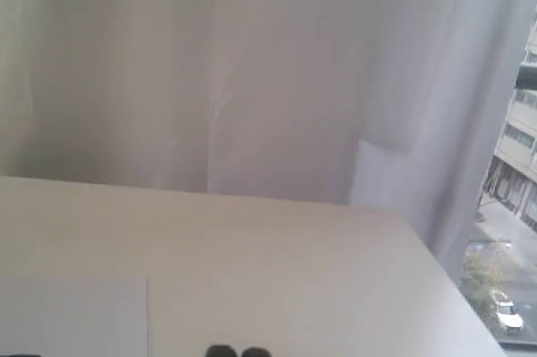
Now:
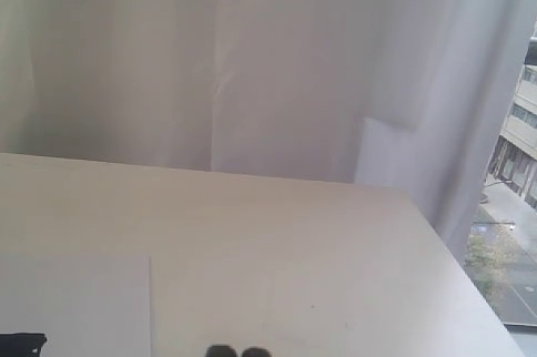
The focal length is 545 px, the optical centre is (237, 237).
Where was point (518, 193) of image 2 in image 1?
[514, 211]
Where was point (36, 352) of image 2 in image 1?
out of view
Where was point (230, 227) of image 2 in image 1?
[226, 248]
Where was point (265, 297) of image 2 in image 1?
[261, 317]
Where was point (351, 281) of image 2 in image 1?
[346, 300]
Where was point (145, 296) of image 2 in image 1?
[142, 317]
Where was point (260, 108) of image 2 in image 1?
[255, 130]
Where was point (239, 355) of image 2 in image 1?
on the gripper
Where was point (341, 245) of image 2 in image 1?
[336, 265]
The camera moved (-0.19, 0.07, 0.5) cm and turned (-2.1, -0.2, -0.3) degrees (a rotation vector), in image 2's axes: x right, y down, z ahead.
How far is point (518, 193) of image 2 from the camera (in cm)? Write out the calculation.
Match in image 1: (514, 211)
Lens distortion: small
Without the rotation = (514, 211) rotated by (2.1, 0.2, 0.3) degrees = (517, 192)
Parallax in x = 517 - 518 = -1 px, too small to triangulate
Estimated depth ≈ 248.3 cm
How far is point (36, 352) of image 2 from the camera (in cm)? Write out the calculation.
Match in image 1: out of view, so can't triangulate
Estimated depth ≈ 40.7 cm
